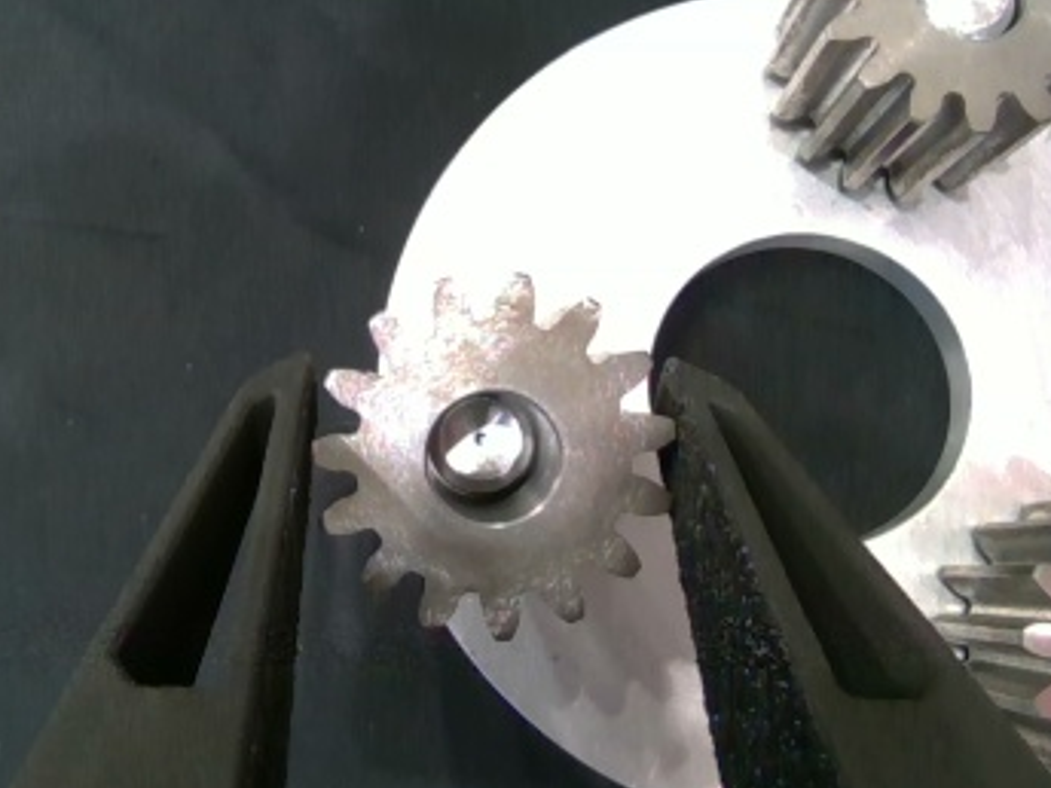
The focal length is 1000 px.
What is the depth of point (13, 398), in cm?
17.2
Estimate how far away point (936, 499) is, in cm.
15.2
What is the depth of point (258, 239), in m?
0.174
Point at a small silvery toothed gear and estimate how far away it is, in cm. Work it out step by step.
Position in the image: (499, 441)
Endpoints: (479, 607), (505, 288)
Span in the image = √((505 - 479)² + (607 - 288)²) = 320 px
True span ≈ 3.7 cm
Depth = focal length · true span / span in the image = 1000 · 3.7 / 320 = 11.6 cm
